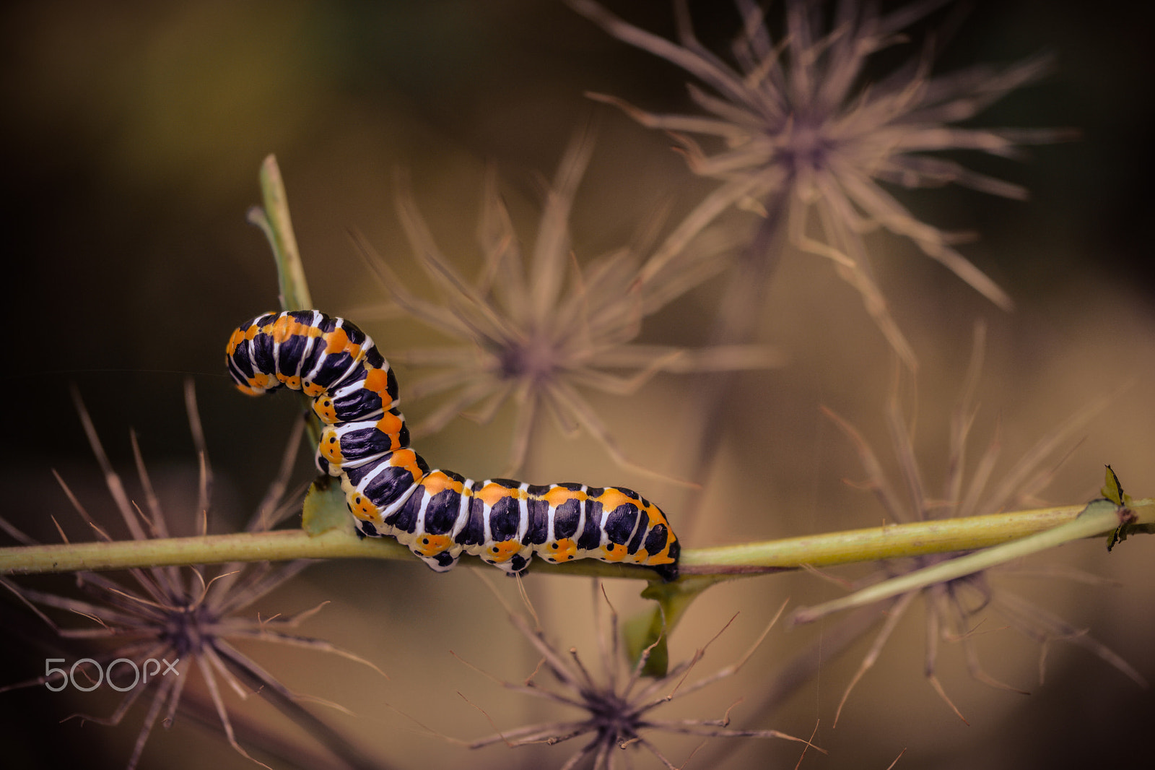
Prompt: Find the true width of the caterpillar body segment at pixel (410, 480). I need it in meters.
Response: 0.005

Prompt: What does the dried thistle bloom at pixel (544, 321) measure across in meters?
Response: 0.035

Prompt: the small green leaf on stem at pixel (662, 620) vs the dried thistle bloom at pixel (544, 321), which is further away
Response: dried thistle bloom

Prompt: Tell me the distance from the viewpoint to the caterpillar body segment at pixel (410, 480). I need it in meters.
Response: 0.054

